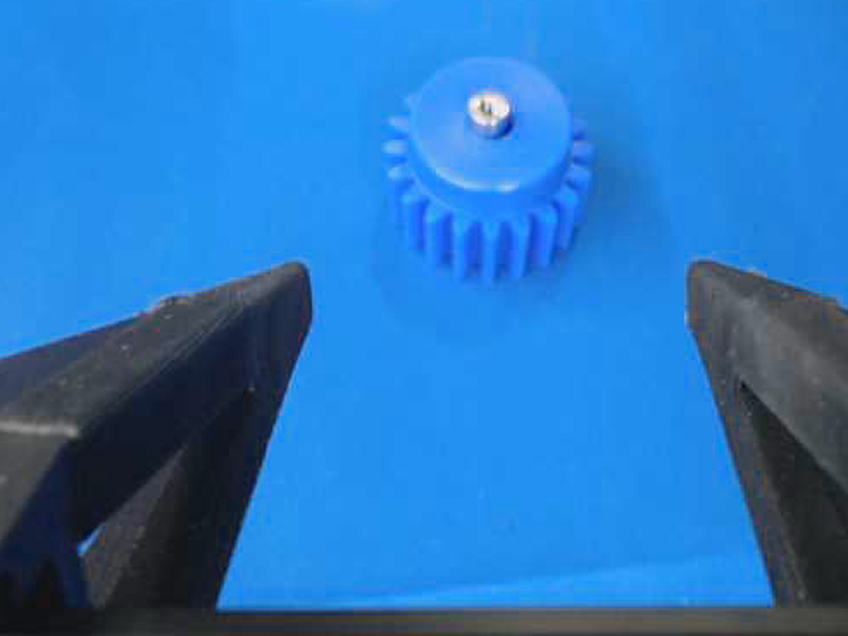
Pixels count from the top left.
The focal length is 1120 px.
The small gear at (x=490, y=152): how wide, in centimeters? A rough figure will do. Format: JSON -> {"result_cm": 6}
